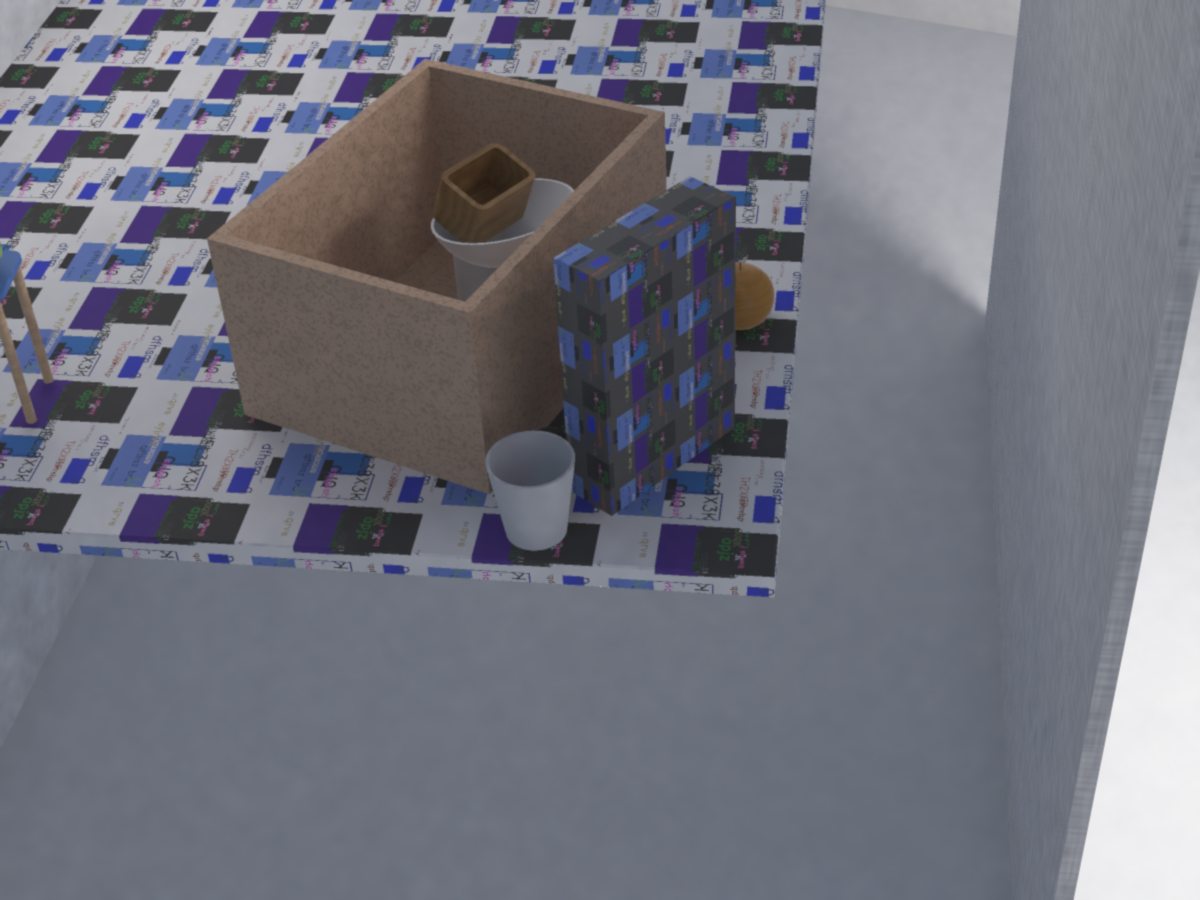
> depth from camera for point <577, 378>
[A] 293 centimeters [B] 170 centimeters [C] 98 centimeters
B
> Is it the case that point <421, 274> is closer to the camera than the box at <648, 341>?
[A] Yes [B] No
B
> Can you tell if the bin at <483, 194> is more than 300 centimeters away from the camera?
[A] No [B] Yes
A
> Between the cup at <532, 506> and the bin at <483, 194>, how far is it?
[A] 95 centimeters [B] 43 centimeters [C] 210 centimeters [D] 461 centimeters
B
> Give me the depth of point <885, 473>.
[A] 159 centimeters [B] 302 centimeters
B
